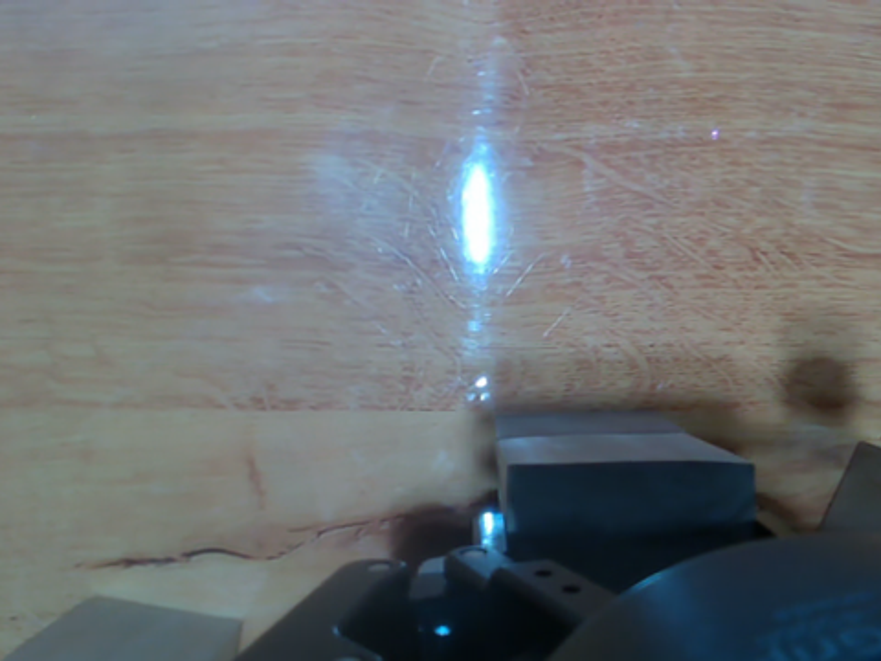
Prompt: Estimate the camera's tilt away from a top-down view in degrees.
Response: 3 deg.

